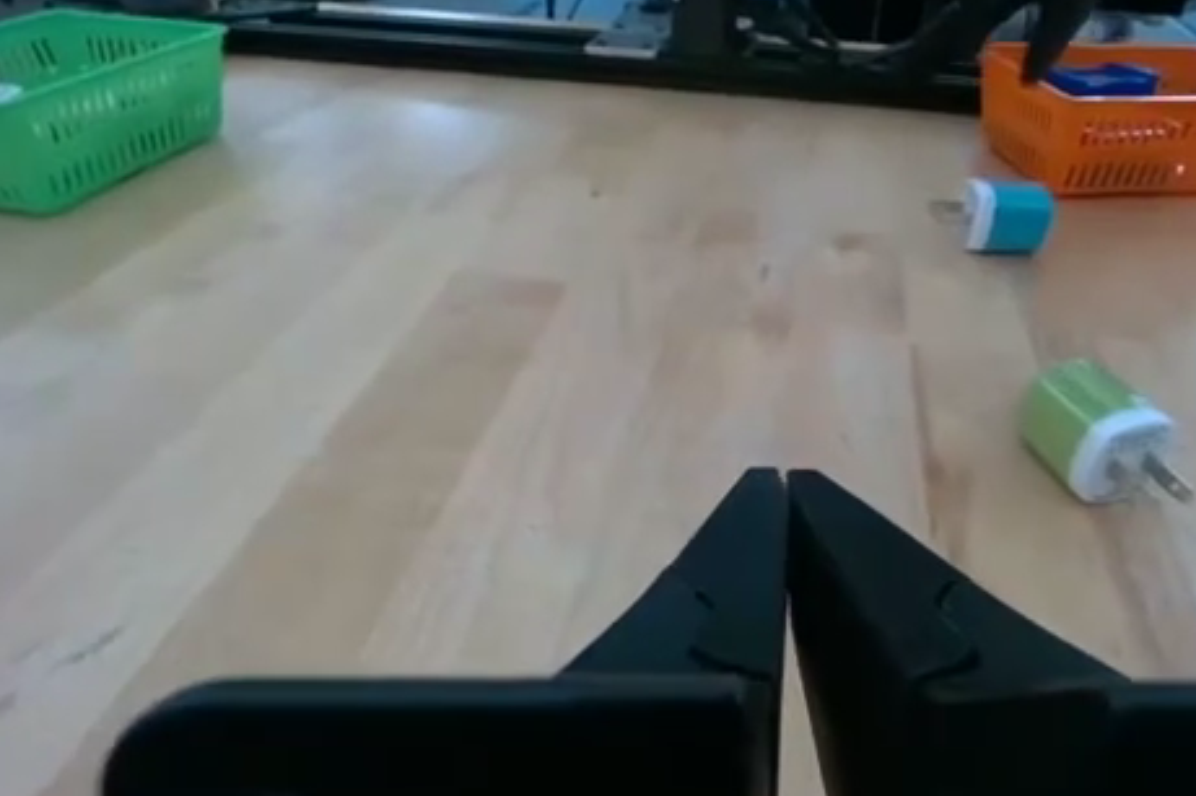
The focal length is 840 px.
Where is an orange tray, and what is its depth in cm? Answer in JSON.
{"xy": [1148, 115], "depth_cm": 41.4}
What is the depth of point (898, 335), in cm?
32.4
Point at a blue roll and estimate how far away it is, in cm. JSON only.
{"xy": [1002, 213], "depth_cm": 37.0}
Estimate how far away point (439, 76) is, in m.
0.579
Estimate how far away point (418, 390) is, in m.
0.283
